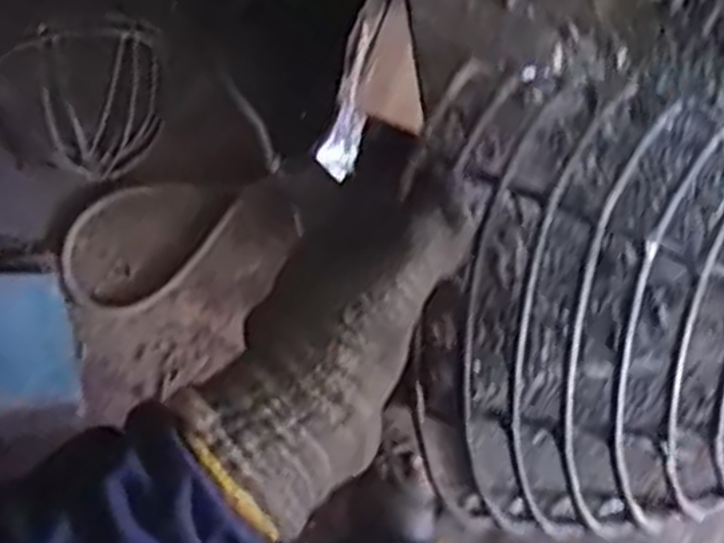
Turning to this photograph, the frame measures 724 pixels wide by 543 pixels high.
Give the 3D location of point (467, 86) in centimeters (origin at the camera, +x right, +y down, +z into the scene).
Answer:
(4.8, -8.5, 43.3)

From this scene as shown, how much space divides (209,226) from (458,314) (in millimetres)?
1028

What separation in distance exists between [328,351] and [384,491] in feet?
3.180

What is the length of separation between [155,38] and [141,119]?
0.383ft

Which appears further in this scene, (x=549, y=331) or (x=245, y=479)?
(x=549, y=331)

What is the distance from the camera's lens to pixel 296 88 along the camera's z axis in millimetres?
1353

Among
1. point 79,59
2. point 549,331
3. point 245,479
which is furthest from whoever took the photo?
point 79,59

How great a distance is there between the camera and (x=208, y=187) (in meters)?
1.387

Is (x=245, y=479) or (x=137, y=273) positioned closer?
(x=245, y=479)

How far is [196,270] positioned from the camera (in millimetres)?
1382

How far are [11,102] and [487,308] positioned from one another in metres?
1.089

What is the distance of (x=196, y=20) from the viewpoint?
135.7 centimetres

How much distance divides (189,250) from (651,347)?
103.9cm

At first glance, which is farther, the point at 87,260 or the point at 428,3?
the point at 87,260

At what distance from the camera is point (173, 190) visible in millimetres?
1390

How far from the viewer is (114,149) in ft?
4.500

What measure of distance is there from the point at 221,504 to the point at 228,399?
0.124 ft

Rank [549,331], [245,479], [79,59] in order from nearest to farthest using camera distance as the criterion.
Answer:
[245,479] → [549,331] → [79,59]

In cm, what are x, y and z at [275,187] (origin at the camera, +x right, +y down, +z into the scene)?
(-12.5, -12.1, 139.1)

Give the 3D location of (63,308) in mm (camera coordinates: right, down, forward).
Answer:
(-419, 51, 1377)

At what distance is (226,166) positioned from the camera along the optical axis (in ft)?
4.554

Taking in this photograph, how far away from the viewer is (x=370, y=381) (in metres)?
0.364

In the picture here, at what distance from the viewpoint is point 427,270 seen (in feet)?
1.201
